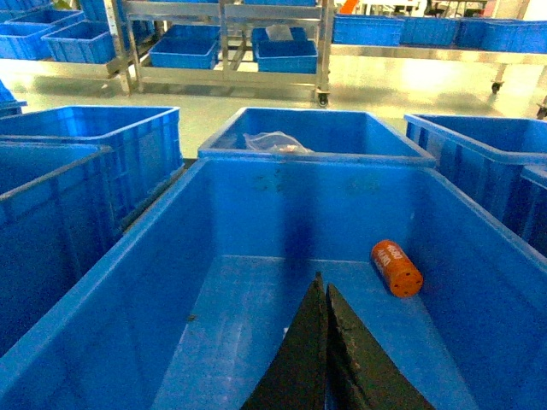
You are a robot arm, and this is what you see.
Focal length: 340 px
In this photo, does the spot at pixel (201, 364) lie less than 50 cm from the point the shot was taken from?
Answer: Yes
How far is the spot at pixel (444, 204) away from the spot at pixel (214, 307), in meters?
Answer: 0.302 m
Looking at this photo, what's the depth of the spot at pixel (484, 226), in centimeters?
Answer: 31.9 cm
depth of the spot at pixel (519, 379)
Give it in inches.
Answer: 10.2 in
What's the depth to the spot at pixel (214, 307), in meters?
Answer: 0.429 m
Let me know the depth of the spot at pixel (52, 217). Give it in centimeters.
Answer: 39.2 cm
